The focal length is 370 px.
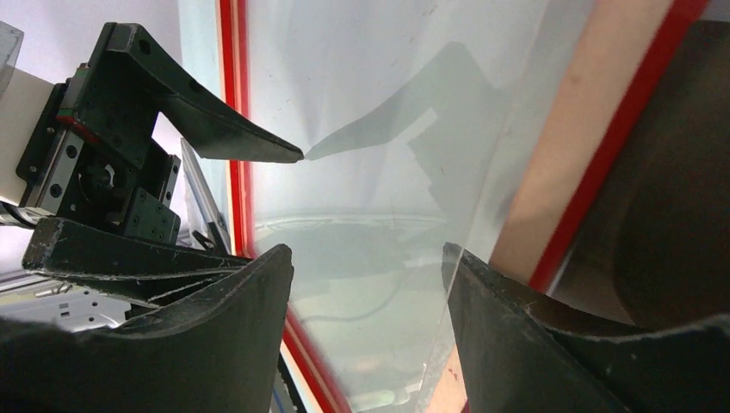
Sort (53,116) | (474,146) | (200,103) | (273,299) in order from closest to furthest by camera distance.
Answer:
(273,299) → (474,146) → (53,116) → (200,103)

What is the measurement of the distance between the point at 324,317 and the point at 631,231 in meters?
0.250

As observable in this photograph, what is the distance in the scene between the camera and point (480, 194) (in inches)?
5.78

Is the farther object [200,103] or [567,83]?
[200,103]

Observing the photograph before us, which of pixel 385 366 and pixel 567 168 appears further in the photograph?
pixel 385 366

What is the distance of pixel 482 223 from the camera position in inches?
5.88

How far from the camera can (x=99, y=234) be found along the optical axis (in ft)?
0.518

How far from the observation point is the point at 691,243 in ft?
0.305

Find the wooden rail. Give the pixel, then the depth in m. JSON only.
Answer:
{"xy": [594, 138], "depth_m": 0.096}

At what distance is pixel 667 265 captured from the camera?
98mm

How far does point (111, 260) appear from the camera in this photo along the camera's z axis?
161mm

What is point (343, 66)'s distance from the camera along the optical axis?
20.9 centimetres

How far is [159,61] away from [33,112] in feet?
0.207

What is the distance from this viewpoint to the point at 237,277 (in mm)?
106

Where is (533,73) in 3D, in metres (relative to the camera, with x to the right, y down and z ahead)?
(0.053, -0.044, 0.119)

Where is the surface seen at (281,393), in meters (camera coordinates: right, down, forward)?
(-0.113, 0.243, 0.481)

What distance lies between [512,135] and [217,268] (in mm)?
159

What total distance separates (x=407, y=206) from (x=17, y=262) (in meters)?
0.876
